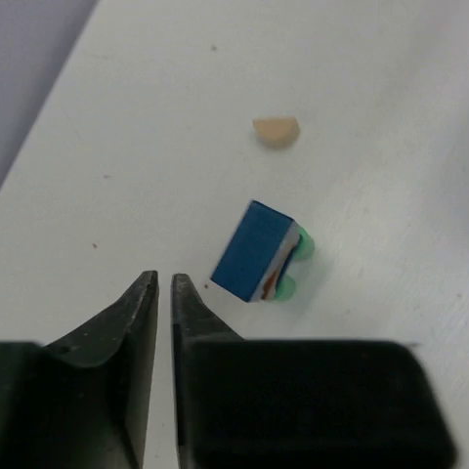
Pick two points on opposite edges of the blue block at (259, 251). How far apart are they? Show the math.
Actual size ≈ 5.8 cm
Edge pixels: (237, 296), (279, 212)
Size in pixels = √((279 - 237)² + (296 - 212)²) = 94 px
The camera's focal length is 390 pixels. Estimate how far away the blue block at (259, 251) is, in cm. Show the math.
Depth = focal length · actual size / size in pixels = 390 · 5.8 / 94 = 24.1 cm
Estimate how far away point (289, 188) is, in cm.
40.1
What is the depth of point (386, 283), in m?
0.351
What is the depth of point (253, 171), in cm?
41.9
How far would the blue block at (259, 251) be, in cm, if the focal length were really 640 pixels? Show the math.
Depth = focal length · actual size / size in pixels = 640 · 5.8 / 94 = 39.5 cm
